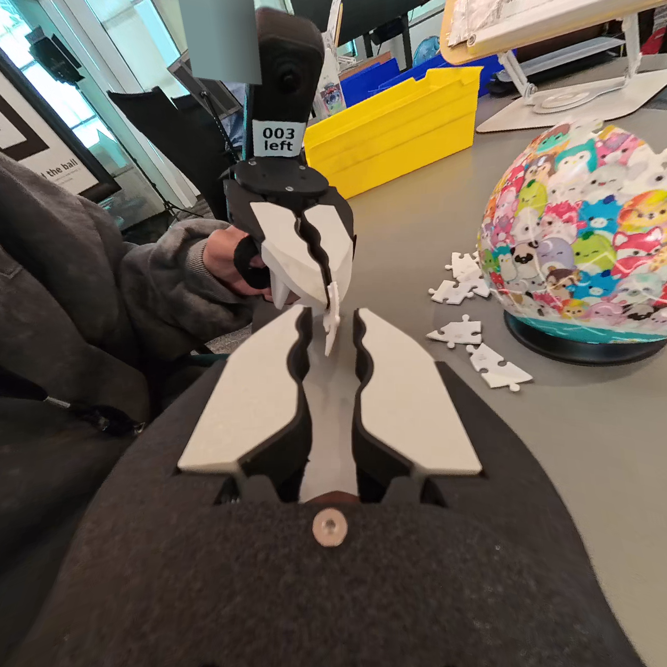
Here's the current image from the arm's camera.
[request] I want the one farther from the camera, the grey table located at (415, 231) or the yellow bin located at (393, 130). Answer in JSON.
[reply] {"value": "yellow bin"}
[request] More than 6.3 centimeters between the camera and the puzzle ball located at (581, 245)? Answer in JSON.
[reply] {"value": true}
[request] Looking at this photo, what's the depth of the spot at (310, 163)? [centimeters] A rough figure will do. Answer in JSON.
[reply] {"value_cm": 46}
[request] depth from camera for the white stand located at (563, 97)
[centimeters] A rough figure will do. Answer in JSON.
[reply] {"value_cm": 46}
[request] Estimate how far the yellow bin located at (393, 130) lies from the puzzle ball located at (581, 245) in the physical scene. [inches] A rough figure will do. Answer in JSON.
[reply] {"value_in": 17}
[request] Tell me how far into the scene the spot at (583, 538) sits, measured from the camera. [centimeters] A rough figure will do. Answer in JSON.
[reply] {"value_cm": 13}
